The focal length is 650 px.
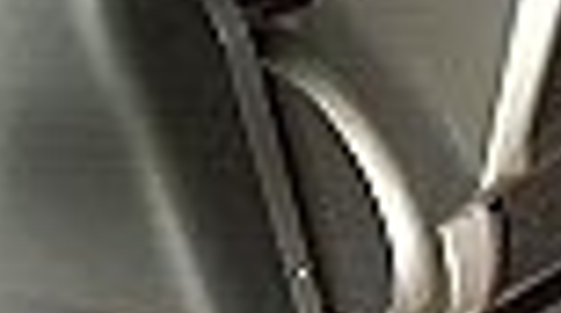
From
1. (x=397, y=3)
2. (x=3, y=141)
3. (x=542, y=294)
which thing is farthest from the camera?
(x=542, y=294)

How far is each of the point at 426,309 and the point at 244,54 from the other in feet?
0.34

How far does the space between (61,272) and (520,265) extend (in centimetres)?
16.0

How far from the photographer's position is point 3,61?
226 millimetres

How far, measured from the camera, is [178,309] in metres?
0.27

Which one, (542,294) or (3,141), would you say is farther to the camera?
(542,294)

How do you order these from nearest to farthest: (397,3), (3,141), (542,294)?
(397,3) < (3,141) < (542,294)

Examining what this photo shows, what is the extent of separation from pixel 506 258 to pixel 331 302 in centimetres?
7.5

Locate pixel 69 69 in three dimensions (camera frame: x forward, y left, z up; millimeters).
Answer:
(237, 80, 33)

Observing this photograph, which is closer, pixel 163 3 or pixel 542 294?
pixel 163 3

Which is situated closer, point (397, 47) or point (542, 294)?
point (397, 47)

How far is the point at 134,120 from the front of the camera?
24.8 centimetres

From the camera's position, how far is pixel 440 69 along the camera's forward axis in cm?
18.6

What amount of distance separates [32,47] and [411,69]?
0.440ft

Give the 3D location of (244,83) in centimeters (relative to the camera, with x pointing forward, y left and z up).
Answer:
(22.8, 1.3, 2.5)

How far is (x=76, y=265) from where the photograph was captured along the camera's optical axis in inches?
9.67

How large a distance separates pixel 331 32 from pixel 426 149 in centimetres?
4.6

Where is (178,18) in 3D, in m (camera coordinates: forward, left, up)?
(0.230, 0.037, 0.050)

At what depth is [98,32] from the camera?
9.40 inches

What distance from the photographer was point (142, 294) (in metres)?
0.26

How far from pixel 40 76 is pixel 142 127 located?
44mm

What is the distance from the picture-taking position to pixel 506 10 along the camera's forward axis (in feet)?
0.55

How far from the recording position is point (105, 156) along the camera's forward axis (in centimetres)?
24.6
